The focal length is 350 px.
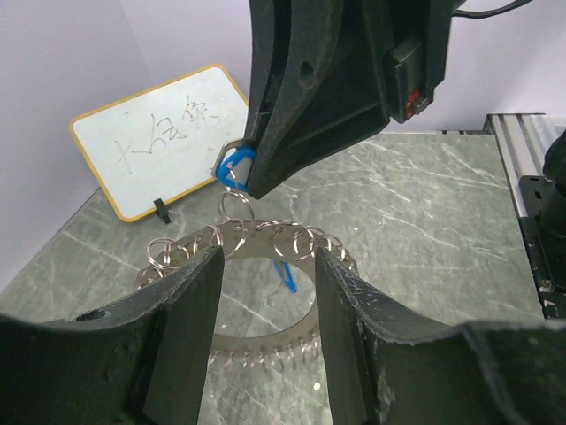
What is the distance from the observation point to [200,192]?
24.24 inches

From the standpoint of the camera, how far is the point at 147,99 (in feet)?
2.031

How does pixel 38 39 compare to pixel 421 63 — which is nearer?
pixel 421 63

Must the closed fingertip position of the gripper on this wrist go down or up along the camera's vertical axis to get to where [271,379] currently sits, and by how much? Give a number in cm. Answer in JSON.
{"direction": "down", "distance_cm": 15.4}

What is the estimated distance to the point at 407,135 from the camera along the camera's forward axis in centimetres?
64.7

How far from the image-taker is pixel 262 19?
132 millimetres

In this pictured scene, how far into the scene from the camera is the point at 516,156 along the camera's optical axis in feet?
1.823

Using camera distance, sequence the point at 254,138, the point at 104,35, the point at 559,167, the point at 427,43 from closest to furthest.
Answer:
the point at 427,43 < the point at 254,138 < the point at 559,167 < the point at 104,35

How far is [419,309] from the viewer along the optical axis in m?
0.394

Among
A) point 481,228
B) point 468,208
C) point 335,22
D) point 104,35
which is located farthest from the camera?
point 104,35

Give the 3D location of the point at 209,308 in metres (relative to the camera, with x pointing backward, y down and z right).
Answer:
(-0.125, 0.034, -0.026)

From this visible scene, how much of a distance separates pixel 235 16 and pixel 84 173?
1.367ft

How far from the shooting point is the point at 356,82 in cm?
15.2

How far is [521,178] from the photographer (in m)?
0.508

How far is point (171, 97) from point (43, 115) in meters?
0.211

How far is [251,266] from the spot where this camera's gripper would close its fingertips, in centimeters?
33.6

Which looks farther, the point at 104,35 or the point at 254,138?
the point at 104,35

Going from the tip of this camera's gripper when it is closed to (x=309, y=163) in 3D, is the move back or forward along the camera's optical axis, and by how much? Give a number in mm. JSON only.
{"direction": "forward", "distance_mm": 33}

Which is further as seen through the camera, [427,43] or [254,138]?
[254,138]

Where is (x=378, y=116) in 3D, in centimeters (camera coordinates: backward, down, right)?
(-16.8, -4.8, 4.7)

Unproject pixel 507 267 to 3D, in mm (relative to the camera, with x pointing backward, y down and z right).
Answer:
(-414, 64, 272)

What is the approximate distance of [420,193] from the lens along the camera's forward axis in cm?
52.9

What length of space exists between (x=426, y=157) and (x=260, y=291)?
0.369 metres

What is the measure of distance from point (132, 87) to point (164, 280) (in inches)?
30.14

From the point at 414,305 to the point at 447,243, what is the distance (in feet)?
0.363

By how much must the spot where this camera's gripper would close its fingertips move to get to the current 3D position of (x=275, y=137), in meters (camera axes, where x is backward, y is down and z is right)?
(-0.002, -0.052, -0.004)

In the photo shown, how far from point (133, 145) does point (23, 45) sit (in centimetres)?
21.7
